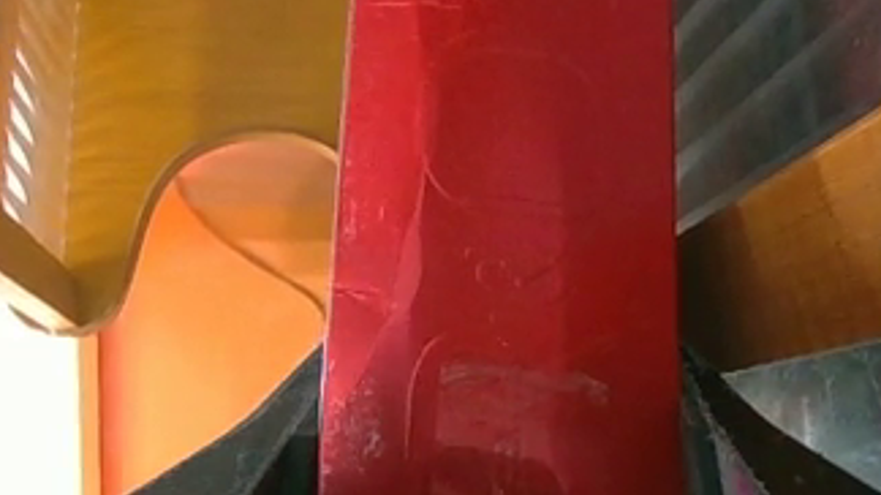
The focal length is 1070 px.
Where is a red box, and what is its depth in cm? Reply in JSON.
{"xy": [504, 371], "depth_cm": 10.8}
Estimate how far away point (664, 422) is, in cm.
10.7
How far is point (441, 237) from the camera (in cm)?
11.0
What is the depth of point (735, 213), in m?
0.127
